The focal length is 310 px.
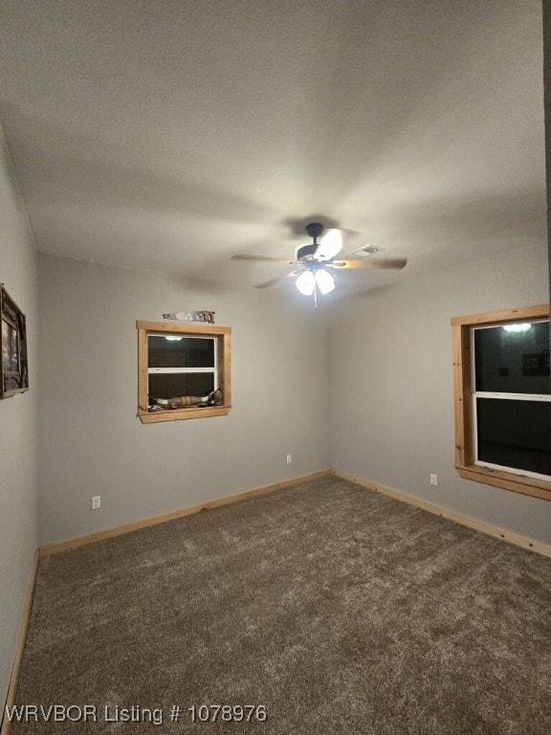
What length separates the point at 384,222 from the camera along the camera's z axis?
7.21ft

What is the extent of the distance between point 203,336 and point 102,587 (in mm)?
2505

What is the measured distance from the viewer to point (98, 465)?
2.98 metres

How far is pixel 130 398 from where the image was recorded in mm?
3178

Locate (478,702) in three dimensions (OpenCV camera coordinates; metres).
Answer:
(0.97, 1.61, 1.47)

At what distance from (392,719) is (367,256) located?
10.0 feet

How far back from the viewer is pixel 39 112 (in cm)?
123

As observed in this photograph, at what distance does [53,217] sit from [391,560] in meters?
3.66

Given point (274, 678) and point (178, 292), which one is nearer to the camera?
point (274, 678)

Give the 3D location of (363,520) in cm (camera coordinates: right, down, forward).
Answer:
(94, 163, 328)

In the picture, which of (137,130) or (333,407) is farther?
(333,407)

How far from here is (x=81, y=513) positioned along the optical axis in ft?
9.47

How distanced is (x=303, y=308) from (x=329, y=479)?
2.53 meters

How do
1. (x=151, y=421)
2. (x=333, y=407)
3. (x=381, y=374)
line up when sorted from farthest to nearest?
1. (x=333, y=407)
2. (x=381, y=374)
3. (x=151, y=421)

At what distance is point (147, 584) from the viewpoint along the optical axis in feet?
7.64

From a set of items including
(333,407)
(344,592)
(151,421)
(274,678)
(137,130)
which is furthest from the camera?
(333,407)

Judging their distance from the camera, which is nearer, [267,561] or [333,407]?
[267,561]

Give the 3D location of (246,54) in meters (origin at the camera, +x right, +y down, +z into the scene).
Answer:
(-0.10, -1.04, 1.02)

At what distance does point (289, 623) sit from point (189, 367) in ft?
8.55

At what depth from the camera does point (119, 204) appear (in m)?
1.94

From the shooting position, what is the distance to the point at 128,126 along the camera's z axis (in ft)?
4.33

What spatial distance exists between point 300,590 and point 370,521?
51.4 inches

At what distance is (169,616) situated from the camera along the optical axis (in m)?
2.02
